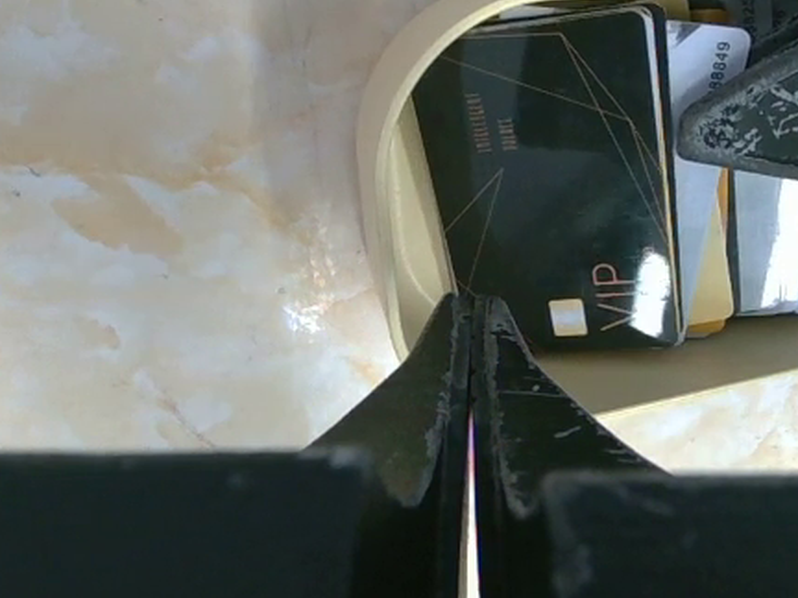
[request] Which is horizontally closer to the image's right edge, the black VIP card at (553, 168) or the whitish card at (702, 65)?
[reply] The whitish card
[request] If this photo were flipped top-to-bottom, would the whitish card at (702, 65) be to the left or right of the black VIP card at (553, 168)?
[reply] Right
